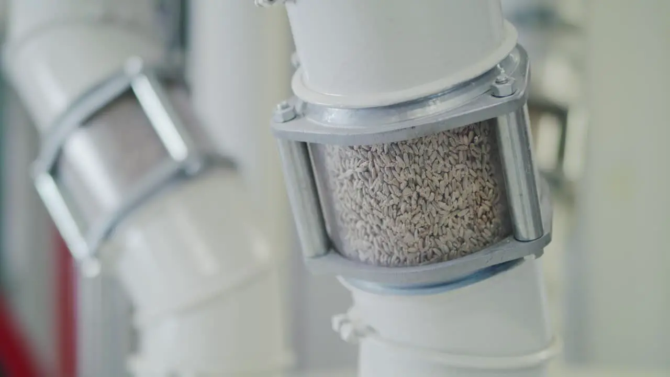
300 millimetres: is the metal clamp at (411, 124) wider than that? No
Quick one: depth of the metal rod at (519, 174) (mm)? Roughly is fine. Digits only. 703
Need to know how long the metal rod at (519, 174) is before moving on. In mm, please. Roughly is fine. Digits only. 89
What does the metal rod at (519, 174) measure across (mm)? Roughly is fine. Digits only. 21
